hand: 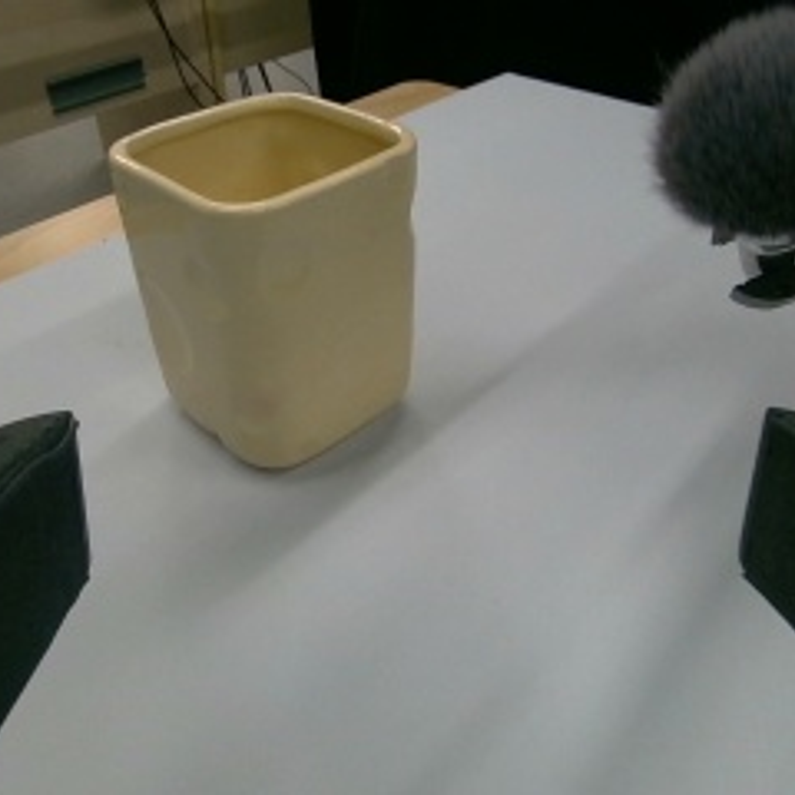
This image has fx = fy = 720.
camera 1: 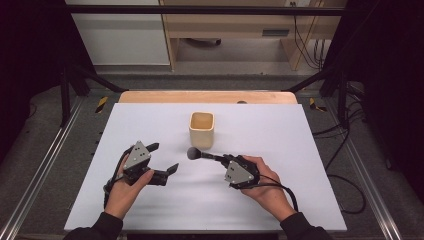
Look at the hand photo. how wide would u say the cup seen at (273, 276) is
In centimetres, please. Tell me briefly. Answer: 9.6 centimeters or so.
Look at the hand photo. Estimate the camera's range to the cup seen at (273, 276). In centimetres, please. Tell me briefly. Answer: Roughly 21.1 centimeters from the viewpoint.
